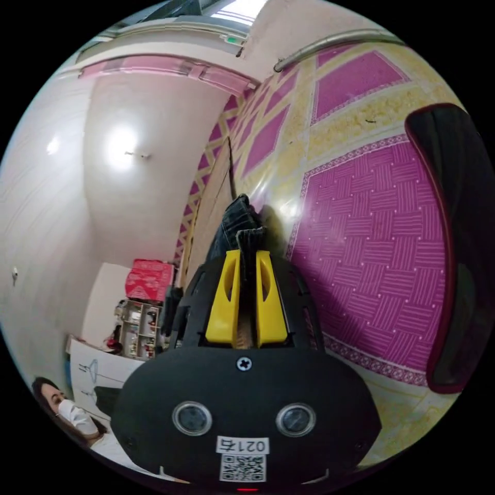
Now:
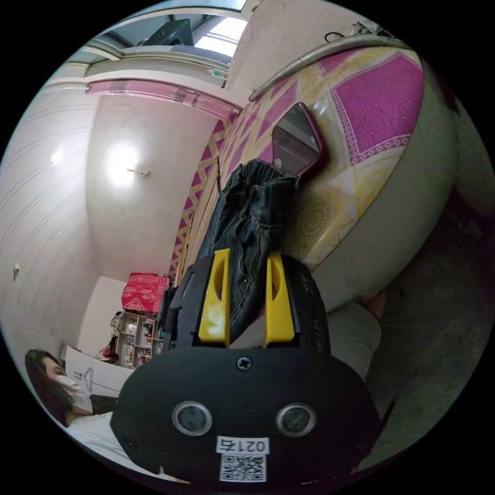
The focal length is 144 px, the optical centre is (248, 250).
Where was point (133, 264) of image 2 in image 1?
[137, 250]
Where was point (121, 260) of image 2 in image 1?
[124, 247]
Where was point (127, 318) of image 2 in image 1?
[131, 306]
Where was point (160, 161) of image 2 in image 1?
[162, 142]
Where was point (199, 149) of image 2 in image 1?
[206, 128]
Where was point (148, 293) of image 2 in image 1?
[152, 281]
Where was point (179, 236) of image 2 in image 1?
[184, 223]
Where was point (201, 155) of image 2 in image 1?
[209, 135]
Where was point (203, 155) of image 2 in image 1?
[211, 135]
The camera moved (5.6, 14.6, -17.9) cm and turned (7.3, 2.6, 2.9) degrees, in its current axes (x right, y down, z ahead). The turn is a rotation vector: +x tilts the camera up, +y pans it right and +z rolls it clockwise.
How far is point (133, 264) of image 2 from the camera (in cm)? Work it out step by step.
Match in image 1: (137, 250)
Lens distortion: too large to triangulate
Depth ≈ 263.0 cm
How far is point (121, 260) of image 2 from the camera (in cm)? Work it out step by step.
Match in image 1: (124, 247)
Lens distortion: too large to triangulate
Depth ≈ 245.6 cm
